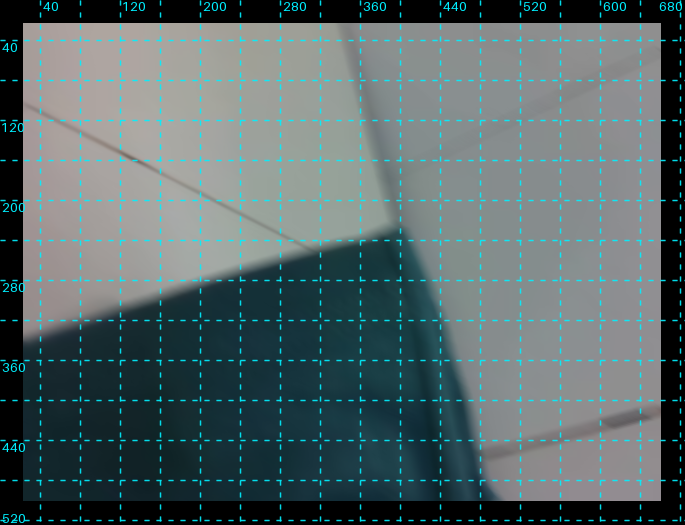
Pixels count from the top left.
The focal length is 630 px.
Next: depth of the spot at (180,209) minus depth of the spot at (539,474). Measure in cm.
-28.2
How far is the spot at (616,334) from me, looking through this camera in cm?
67.9
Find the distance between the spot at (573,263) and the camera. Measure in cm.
71.4
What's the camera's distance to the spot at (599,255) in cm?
70.2
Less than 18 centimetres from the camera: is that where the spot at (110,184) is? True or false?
false
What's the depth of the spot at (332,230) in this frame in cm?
62.7
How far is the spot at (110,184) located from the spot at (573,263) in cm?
52.8
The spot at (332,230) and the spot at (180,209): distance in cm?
23.6
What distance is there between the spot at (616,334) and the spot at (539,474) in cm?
17.3
